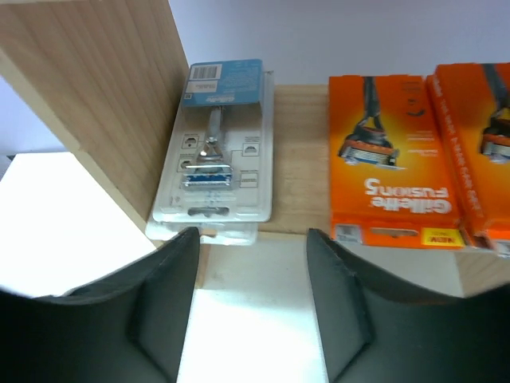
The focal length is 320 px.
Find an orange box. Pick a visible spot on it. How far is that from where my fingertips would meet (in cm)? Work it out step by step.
Where the fingertips would meet: pixel (247, 230), depth ≈ 14.9 cm
Orange box: pixel (394, 191), depth ≈ 26.0 cm
Forward = object depth - fingertip depth = 26.0 - 14.9 = 11.1 cm
Right of the fingertips ≈ 12.0 cm
Down from the fingertips ≈ -1.8 cm
Distance = √(forward² + right² + down²) = √(11.1² + 12.0² + (-1.8)²) = 16.4 cm
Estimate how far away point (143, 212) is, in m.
0.286
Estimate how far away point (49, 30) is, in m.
0.175
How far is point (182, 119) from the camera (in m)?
0.330
